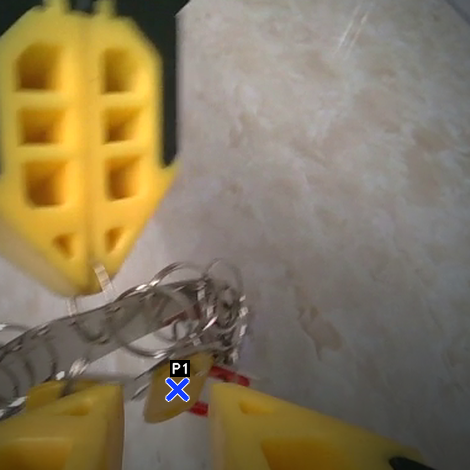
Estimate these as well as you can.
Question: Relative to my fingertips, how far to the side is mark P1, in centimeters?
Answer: 0.3 to the right

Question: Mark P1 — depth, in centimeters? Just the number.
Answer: 14.4

